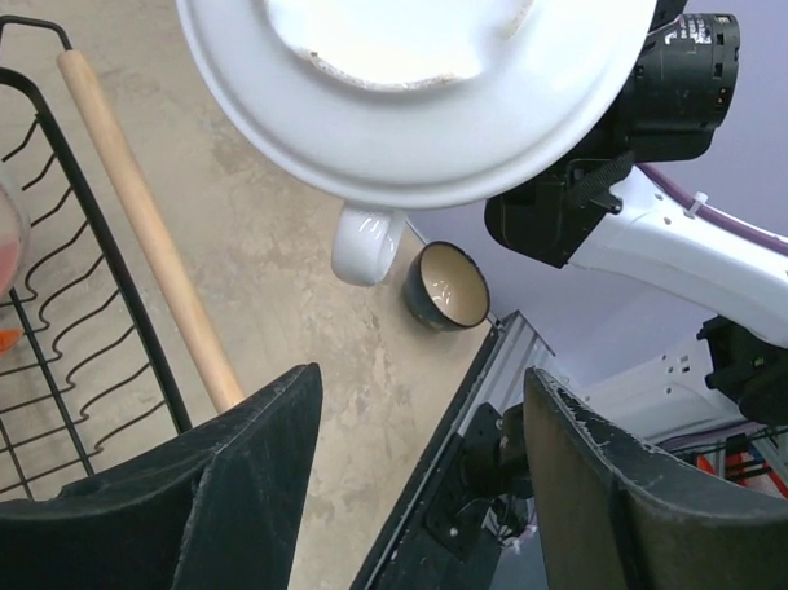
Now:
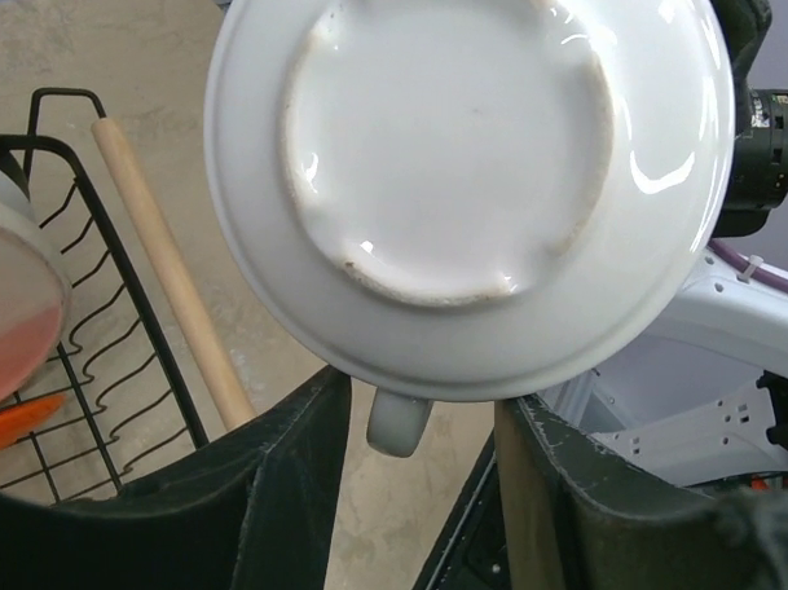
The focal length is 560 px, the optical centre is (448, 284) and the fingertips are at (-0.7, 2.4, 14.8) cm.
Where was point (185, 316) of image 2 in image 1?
[153, 248]
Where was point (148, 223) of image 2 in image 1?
[115, 155]
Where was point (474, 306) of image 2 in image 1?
[432, 92]
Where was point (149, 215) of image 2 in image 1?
[117, 148]
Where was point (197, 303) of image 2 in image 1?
[166, 236]
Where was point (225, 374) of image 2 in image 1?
[193, 299]
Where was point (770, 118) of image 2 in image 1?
[712, 35]
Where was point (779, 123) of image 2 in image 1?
[720, 40]
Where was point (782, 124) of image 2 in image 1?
[722, 41]
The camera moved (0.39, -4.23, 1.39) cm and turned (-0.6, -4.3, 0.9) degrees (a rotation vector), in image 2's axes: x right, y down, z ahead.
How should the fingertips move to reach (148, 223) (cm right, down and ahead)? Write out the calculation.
Match in image 1: (115, 155)
Lens distortion: small
Without the rotation = (115, 155) rotated by (0.6, 4.3, -0.9) degrees = (167, 159)
Parallax in y = 159 - 223 = -64 px
Pixels from centre = 159 - 284 = -125 px
Depth = (focal length × move down - pixels from centre × move ahead) / parallax = (560 × (-4.23) - (-125) × 1.39) / (-64) = (-2368.8 - (-173.75)) / (-64) = -2195.05 / (-64) = 34.3 cm
Right of the camera ≈ -18.5 cm
Down from the camera ≈ -3.8 cm
Offset = (right, down, depth) - fingertips = (-18.5, -3.8, 34.3) - (-0.7, 2.4, 14.8) = (-17.8, -6.2, 19.5) cm
Would closing now pinch that exact spot? no
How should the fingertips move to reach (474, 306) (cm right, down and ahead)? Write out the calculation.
Match in image 1: (432, 92)
Lens distortion: small
Without the rotation = (432, 92) rotated by (0.6, 4.3, -0.9) degrees = (471, 85)
Parallax in y = 85 - 306 = -221 px
Pixels from centre = 85 - 284 = -199 px
Depth = (focal length × move down - pixels from centre × move ahead) / parallax = (560 × (-4.23) - (-199) × 1.39) / (-221) = (-2368.8 - (-276.61)) / (-221) = -2092.19 / (-221) = 9.5 cm
Right of the camera = (x - centre x) × depth / focal length = (474 - 448) × 9.5 / 560 = 0.4 cm
Down from the camera = (y - centre y) × depth / focal length = (306 - 284) × 9.5 / 560 = 0.4 cm
Offset = (right, down, depth) - fingertips = (0.4, 0.4, 9.5) - (-0.7, 2.4, 14.8) = (1.1, -2.0, -5.3) cm
Would closing now pinch that exact spot? no
